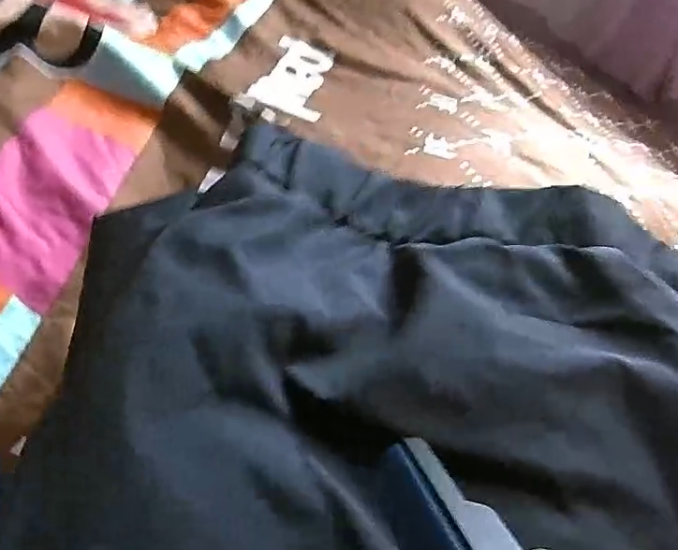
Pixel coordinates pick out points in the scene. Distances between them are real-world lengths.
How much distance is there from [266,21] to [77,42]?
0.281 metres

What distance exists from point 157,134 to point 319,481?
1.195 ft

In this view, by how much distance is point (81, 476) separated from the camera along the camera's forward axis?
0.459ft

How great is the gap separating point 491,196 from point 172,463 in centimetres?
18.5

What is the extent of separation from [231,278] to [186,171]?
0.269 m

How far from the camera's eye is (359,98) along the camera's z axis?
0.586m

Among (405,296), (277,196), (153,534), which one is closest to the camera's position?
(153,534)

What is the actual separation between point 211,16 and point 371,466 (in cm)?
60.5

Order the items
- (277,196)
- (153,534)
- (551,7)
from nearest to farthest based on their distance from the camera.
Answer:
(153,534) → (277,196) → (551,7)

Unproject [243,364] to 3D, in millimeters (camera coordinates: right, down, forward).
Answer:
(-30, 28, 177)

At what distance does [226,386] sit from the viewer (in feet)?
0.556

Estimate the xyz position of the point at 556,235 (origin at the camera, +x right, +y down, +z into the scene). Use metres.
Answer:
(0.096, -0.017, 0.238)

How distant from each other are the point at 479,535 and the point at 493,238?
0.558 feet

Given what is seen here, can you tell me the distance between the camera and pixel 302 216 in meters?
0.230

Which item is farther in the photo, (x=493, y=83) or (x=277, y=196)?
(x=493, y=83)

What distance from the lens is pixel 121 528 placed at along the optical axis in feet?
0.441

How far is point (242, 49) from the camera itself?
61.2cm

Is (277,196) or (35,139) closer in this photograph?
(277,196)

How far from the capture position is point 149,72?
461 mm

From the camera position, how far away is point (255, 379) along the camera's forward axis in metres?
0.175

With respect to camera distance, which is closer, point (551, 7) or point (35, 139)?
point (35, 139)

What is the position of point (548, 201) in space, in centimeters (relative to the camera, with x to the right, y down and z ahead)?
(9.9, -3.4, 25.5)

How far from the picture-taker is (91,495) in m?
0.137
